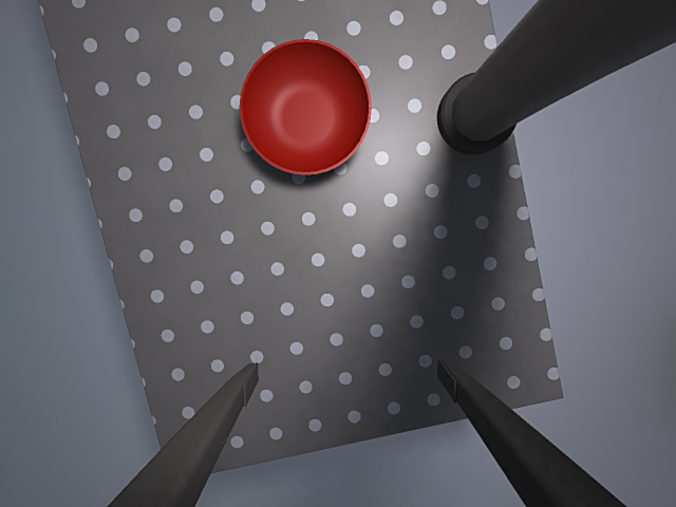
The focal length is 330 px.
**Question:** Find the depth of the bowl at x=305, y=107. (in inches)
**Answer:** 15.4in

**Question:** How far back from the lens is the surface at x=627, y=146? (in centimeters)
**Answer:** 102.6cm

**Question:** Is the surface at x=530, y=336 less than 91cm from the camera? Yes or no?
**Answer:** yes

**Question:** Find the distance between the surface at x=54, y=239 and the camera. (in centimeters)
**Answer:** 105.6cm

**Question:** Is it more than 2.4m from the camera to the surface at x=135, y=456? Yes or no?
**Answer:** no

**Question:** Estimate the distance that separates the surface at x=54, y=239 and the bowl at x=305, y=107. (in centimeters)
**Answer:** 110.8cm

